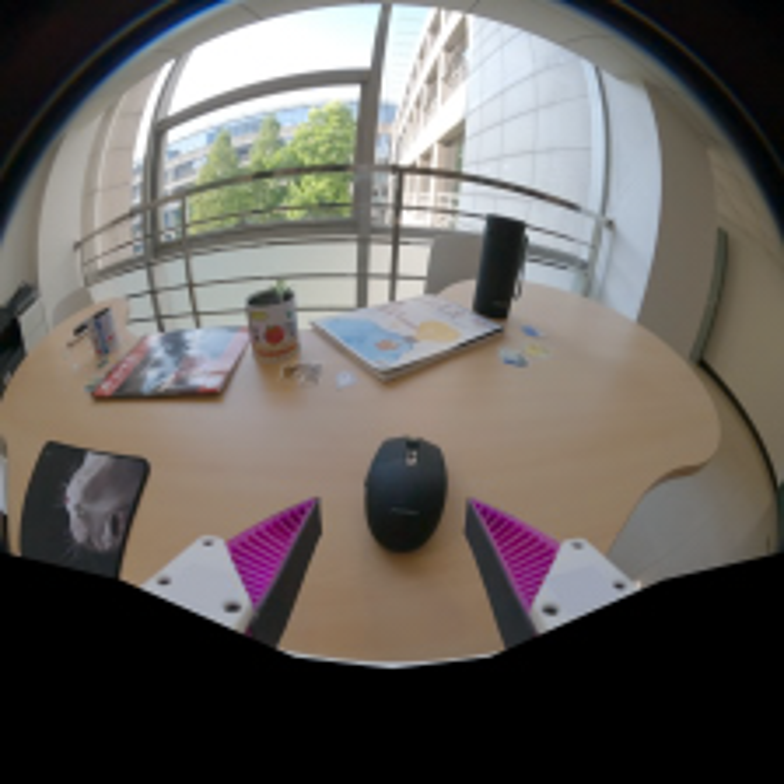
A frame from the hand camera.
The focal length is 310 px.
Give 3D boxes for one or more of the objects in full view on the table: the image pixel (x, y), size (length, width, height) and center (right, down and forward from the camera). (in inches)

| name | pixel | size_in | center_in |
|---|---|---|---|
| black computer mouse | [404, 484] | [3.6, 2.4, 1.6] | [0.4, 3.1, 9.1] |

